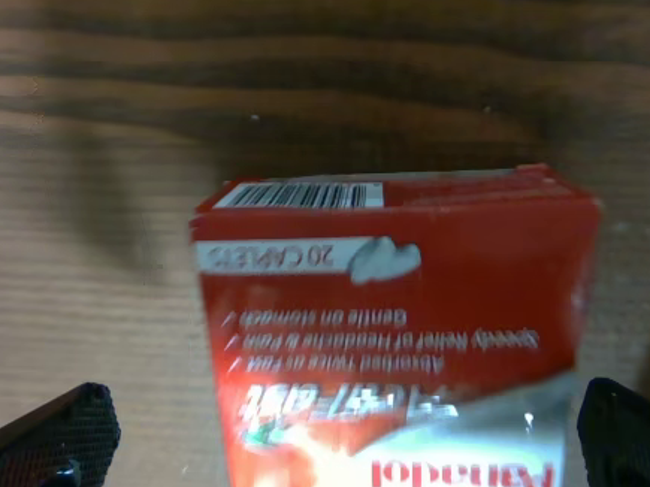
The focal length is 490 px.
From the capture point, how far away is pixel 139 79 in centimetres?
10.5

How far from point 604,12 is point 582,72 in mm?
12

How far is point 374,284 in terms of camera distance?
0.086 metres

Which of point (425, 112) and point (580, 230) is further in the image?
point (425, 112)

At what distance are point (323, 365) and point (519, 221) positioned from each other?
44mm

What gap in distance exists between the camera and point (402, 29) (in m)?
0.097

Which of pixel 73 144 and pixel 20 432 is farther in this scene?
pixel 73 144

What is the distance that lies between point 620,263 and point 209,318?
3.67 inches

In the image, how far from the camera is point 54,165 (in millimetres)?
114

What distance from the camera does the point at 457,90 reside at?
0.331 feet

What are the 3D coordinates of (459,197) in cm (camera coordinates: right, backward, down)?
(2.4, -8.6, -0.8)

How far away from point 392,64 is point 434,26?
0.036 ft

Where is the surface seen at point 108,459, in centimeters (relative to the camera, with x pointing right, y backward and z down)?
(-4.2, -9.6, 4.2)

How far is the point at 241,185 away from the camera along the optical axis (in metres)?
0.106

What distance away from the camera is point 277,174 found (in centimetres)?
11.0

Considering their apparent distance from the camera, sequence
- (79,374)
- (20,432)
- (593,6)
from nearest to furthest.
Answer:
(20,432)
(593,6)
(79,374)

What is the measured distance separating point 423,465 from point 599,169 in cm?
7.4

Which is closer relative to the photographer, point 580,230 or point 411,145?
point 580,230

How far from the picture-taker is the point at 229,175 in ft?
0.365

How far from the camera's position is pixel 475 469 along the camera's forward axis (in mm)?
99

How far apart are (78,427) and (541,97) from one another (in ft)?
0.358

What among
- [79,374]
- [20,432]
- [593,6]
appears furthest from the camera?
[79,374]

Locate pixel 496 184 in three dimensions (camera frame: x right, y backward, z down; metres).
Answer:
(0.033, -0.093, -0.011)
